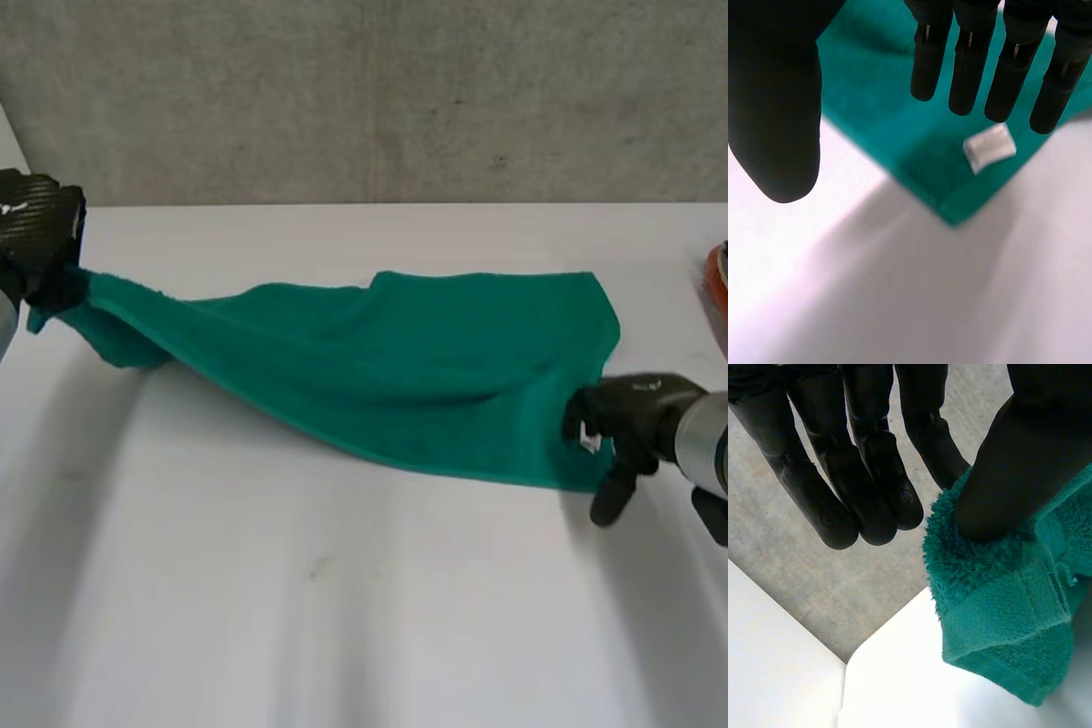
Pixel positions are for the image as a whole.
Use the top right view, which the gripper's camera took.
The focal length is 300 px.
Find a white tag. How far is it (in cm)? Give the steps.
Pixel: (990, 148)
Edge pixels: (967, 159), (1012, 136)
Size in pixels = √((1012 - 967)² + (159 - 136)²) = 51 px
True size ≈ 3.9 cm
Depth = focal length · true size / size in pixels = 300 · 3.9 / 51 = 22.9 cm
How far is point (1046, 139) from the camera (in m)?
0.266
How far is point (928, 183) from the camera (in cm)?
22.1
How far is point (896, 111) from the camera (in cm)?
25.5
